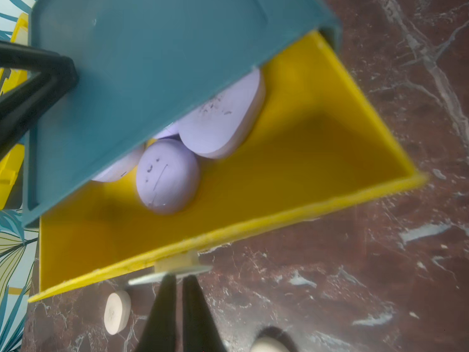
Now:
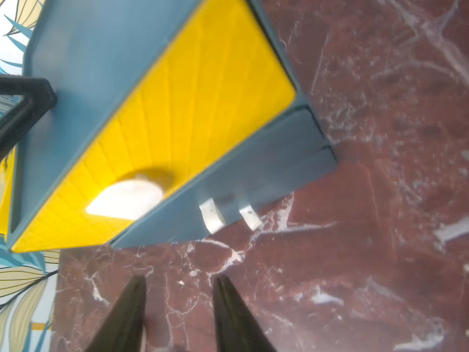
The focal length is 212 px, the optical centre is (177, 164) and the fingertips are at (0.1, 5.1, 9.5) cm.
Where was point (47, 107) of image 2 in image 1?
[68, 86]
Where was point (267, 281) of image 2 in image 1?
[252, 263]
